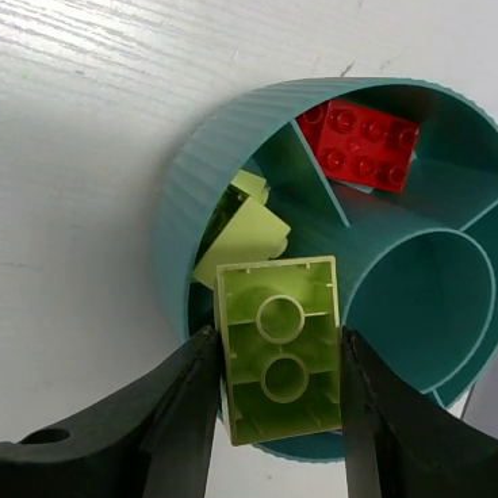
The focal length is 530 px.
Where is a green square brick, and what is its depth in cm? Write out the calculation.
Location: (278, 306)
Edges: (272, 262), (287, 436)
Size in pixels = sqrt((287 - 272)^2 + (436 - 262)^2) = 175 px
Actual size ≈ 4.8 cm
Depth = focal length * actual size / size in pixels = 530 * 4.8 / 175 = 14.5 cm
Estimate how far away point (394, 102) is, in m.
0.21
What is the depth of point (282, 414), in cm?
14.6
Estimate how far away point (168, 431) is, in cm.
8.6
